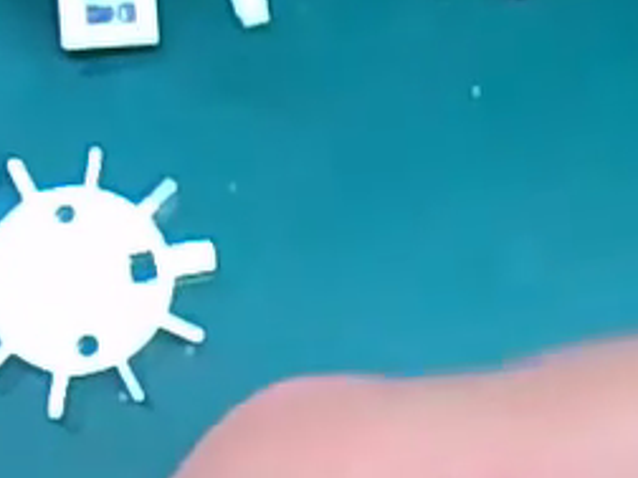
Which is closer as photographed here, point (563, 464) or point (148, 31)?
point (563, 464)

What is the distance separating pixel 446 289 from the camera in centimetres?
24.5

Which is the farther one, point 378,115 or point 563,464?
point 378,115

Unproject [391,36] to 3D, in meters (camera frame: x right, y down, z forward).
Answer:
(0.011, -0.032, 0.253)

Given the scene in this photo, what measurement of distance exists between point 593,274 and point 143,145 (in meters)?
0.074

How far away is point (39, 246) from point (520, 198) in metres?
0.076

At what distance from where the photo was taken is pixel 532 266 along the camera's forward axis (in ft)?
0.809

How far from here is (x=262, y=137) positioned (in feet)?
0.810

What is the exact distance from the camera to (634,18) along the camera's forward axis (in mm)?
255

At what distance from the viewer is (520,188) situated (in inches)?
9.80

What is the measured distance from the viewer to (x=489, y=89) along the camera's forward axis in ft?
0.825

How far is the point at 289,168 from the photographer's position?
0.807ft

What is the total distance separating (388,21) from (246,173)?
0.034m

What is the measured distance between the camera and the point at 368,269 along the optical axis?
0.799 ft

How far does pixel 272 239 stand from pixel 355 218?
1.4 cm

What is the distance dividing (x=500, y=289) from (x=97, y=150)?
6.7 cm

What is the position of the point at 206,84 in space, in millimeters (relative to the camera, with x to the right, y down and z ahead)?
(-18, -25, 248)

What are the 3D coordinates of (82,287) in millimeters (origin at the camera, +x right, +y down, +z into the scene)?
(-36, 7, 234)

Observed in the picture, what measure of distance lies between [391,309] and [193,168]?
38mm

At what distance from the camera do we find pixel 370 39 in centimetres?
25.2
